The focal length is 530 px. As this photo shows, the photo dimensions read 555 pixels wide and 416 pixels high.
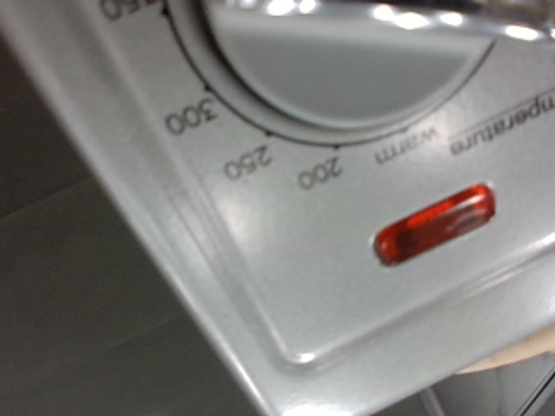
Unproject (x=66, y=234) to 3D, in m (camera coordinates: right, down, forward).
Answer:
(-0.162, 0.022, 0.395)

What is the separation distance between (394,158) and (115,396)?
0.408m

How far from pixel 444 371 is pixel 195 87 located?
6.7 centimetres

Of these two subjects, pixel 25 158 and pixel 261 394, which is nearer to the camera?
pixel 261 394

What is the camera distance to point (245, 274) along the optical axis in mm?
75

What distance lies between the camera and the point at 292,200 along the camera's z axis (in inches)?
2.83

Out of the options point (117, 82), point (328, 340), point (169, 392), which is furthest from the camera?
point (169, 392)

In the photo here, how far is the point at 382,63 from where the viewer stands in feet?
0.211

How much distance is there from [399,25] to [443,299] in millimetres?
46

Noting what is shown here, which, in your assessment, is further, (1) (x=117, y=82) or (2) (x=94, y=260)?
(2) (x=94, y=260)

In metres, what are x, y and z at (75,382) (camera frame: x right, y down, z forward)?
(-0.163, 0.137, 0.415)

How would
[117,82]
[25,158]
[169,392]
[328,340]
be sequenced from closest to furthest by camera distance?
[117,82] → [328,340] → [25,158] → [169,392]

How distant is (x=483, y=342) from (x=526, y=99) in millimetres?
44

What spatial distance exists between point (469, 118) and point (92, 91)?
49 millimetres

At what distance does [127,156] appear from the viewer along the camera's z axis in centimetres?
6.4

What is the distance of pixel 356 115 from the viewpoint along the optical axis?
0.067 metres

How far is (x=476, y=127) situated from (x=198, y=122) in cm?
3.8

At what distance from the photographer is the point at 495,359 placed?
12.6 cm

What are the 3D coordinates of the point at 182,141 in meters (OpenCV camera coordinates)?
(-0.013, -0.008, 0.065)

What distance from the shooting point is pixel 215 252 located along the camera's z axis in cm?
7.2

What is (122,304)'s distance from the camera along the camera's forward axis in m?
0.407

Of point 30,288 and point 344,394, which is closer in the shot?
point 344,394

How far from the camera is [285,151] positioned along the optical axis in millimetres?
69
